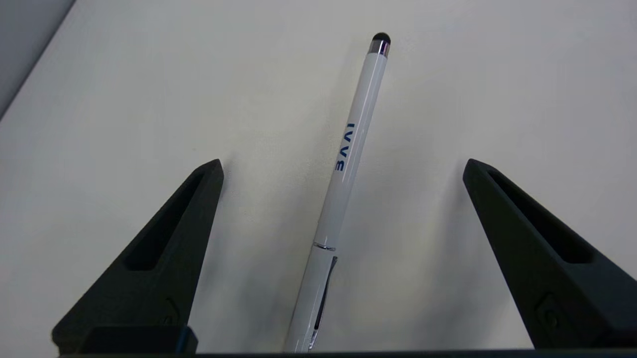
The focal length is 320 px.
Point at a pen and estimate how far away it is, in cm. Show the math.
Position in the image: (348, 164)
Edge pixels: (327, 190), (350, 196)
Size in the image = √((350 - 327)² + (196 - 190)²) = 24 px
Physical size ≈ 1.0 cm
Distance from the camera = focal length × physical size / size in the image = 320 × 1.0 / 24 = 13.3 cm
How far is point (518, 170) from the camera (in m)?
0.140
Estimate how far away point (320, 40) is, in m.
0.142
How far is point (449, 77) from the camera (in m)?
0.142
